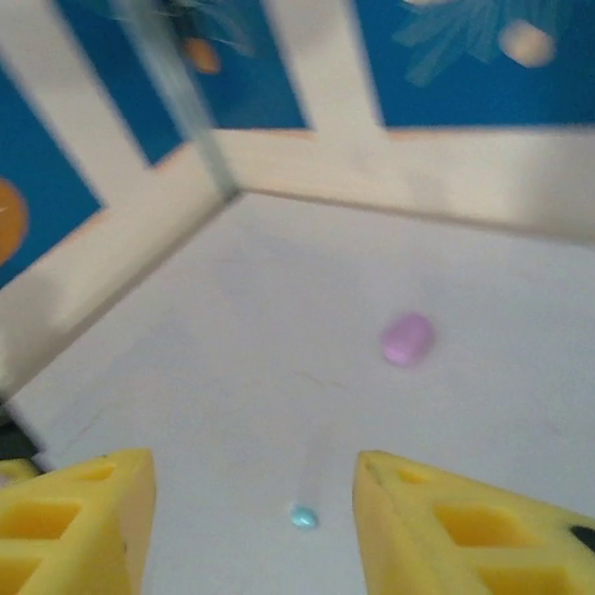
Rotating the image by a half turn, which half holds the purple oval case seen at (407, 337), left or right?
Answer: left
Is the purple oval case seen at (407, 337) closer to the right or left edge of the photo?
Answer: right
